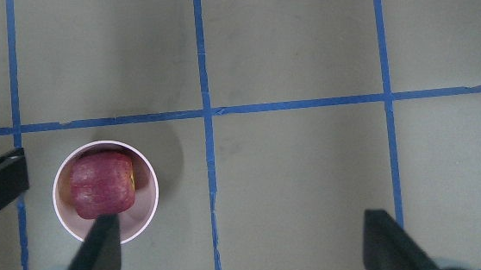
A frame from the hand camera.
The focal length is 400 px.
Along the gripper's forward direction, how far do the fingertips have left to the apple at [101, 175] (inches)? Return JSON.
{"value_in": 11.1}
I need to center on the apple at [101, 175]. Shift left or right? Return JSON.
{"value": "left"}
